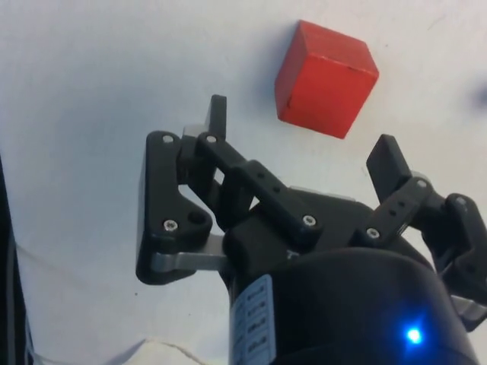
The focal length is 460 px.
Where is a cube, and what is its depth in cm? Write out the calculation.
Position in the image: (326, 78)
Endpoints: (307, 128), (344, 35)
Size in pixels = √((344 - 307)² + (128 - 35)²) = 100 px
Real size ≈ 6.8 cm
Distance from the camera = focal length × real size / size in pixels = 460 × 6.8 / 100 = 31.3 cm
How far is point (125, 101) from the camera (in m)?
0.357
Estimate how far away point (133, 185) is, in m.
0.411
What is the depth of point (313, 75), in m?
0.284
